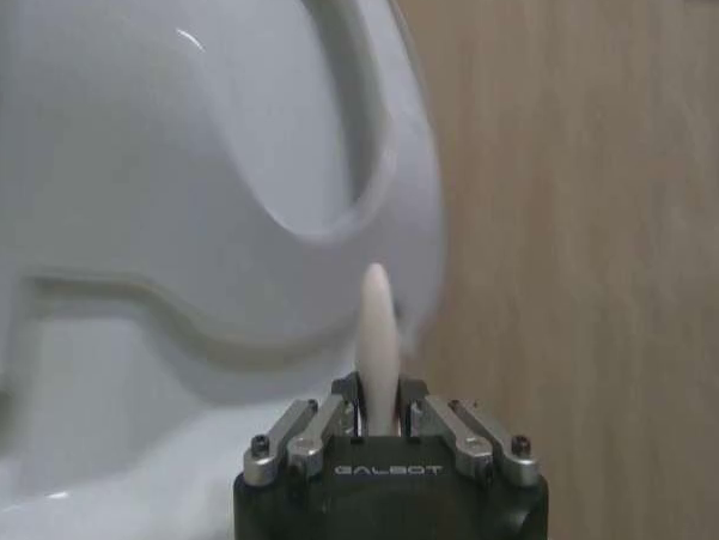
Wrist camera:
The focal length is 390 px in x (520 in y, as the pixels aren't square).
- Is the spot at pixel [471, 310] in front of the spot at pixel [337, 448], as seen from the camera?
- No.
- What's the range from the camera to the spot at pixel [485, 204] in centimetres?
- 71.9 cm.
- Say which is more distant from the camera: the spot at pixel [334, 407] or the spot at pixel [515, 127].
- The spot at pixel [515, 127].
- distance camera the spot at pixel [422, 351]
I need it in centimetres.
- 77.9 cm.
